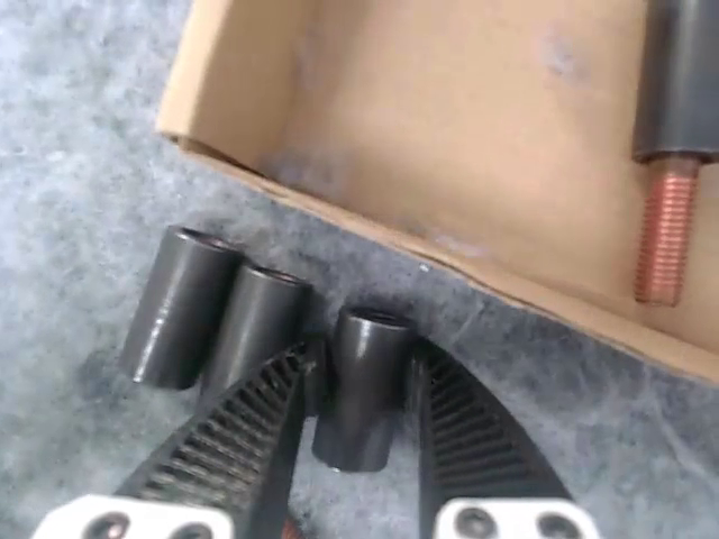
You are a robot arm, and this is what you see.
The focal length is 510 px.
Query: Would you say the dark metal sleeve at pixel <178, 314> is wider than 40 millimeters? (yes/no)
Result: no
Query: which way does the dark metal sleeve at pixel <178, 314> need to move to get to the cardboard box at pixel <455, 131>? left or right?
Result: right
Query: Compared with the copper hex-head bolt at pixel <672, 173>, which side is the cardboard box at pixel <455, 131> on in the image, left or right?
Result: left
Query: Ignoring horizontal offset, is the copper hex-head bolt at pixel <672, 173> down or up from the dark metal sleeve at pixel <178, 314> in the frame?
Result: up
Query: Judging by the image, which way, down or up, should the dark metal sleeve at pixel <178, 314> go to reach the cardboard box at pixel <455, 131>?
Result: up
